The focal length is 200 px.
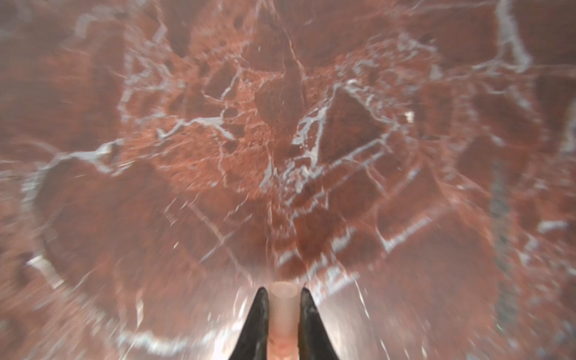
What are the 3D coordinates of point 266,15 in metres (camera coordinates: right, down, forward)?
(-0.009, -0.102, 0.133)

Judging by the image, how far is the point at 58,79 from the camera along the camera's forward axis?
14.2 cm

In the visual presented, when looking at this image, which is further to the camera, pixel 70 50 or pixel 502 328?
pixel 70 50

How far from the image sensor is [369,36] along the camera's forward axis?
0.128 meters

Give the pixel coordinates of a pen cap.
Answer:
(283, 311)

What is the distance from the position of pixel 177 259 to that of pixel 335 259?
3.99 inches

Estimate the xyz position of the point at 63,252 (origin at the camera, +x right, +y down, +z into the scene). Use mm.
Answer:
(-149, 45, 139)

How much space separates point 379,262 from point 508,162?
9.4 cm

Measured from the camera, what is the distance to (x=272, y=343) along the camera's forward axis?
92 millimetres

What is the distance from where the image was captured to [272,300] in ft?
0.310

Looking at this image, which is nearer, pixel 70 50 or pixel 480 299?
pixel 480 299

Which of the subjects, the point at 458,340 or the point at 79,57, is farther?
the point at 79,57

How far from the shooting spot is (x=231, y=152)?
0.132m

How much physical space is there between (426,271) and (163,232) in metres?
0.167

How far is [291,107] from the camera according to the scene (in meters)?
0.130

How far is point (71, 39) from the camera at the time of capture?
14.2cm

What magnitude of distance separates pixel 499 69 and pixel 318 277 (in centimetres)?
16.1

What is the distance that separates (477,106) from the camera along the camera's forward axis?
0.400 feet
